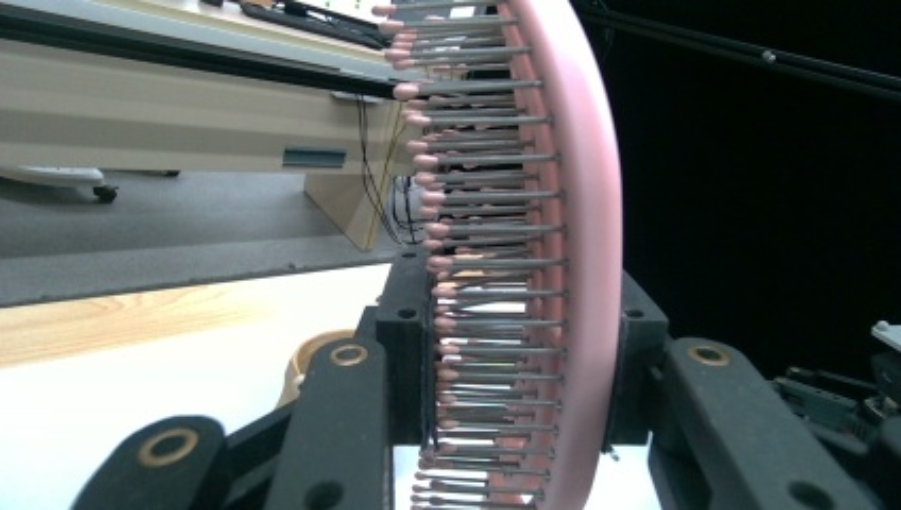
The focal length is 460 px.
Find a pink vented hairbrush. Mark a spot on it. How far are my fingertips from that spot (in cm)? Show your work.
Where the fingertips would meet: pixel (493, 281), depth ≈ 11.2 cm
Pink vented hairbrush: pixel (515, 149), depth ≈ 8.4 cm
Forward = object depth − fingertip depth = 8.4 − 11.2 = -2.8 cm
Right of the fingertips ≈ 0.1 cm
Down from the fingertips ≈ -2.6 cm
Straight-line distance = √(forward² + right² + down²) = √((-2.8)² + 0.1² + (-2.6)²) = 3.8 cm
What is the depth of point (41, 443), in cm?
26.5
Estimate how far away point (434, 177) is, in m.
0.089
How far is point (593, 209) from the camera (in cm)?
7.3
